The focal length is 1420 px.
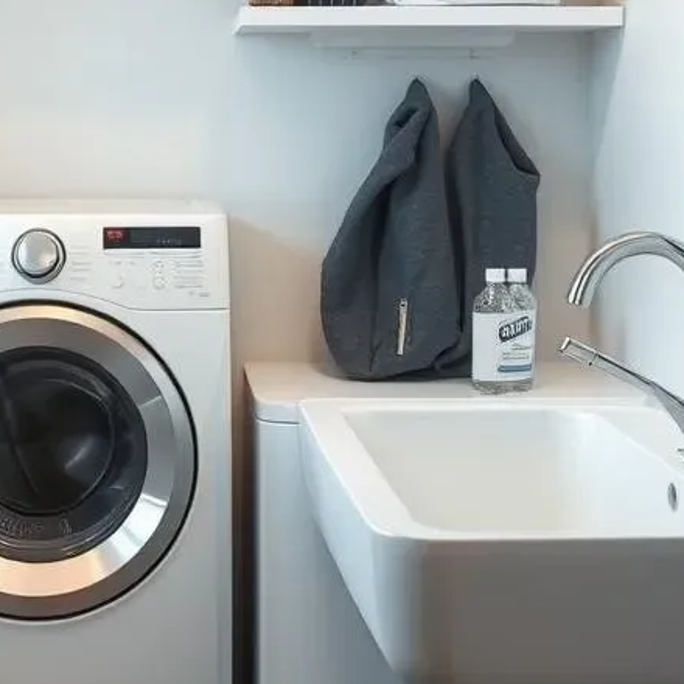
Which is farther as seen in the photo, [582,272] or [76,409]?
[76,409]

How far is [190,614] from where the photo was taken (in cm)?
235

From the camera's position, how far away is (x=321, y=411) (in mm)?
2308

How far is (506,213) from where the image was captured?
266 cm

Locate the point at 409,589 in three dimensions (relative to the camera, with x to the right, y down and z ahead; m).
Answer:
(0.08, 0.28, 1.66)

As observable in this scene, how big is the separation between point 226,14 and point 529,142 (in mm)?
646

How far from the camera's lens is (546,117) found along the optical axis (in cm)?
281

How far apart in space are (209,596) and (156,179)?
840 millimetres

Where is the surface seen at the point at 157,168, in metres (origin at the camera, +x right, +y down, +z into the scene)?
(-0.36, -0.34, 2.74)

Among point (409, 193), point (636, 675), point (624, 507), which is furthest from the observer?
point (409, 193)

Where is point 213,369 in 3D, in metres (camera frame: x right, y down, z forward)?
(-0.21, 0.04, 2.31)

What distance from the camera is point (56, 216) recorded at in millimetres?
2282

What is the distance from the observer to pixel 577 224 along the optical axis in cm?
284

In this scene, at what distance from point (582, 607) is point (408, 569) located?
0.65 ft

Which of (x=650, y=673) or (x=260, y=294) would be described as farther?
(x=260, y=294)

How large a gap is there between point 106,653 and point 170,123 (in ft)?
3.32

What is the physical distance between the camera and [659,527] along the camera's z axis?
2040 mm

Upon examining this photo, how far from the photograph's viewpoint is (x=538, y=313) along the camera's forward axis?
286 centimetres

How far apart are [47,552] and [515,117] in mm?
1229

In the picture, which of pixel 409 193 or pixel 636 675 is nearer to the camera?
pixel 636 675

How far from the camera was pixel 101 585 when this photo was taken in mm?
2302

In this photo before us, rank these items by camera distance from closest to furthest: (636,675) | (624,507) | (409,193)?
(636,675) → (624,507) → (409,193)

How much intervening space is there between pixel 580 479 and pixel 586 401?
131 mm
